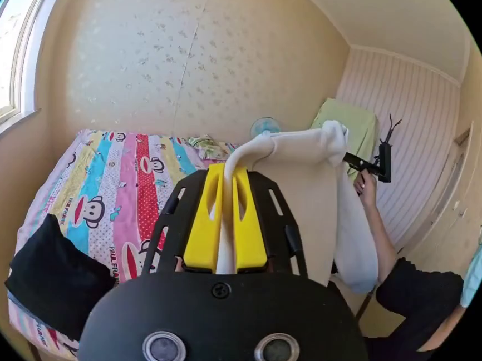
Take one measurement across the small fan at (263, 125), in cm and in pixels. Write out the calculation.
True size: about 29.7 cm
Opposite edges: (250, 129), (277, 123)
Size in pixels = sqrt((277 - 250)^2 + (129 - 123)^2) = 28 px
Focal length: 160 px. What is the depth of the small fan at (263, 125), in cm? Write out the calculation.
Distance from the camera = focal length * true size / size in pixels = 160 * 29.7 / 28 = 169.7 cm
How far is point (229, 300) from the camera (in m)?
0.04
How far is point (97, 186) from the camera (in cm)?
65.6
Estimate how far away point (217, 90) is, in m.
1.44
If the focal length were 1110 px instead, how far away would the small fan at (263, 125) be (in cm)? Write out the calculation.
Distance from the camera = focal length * true size / size in pixels = 1110 * 29.7 / 28 = 1177.4 cm
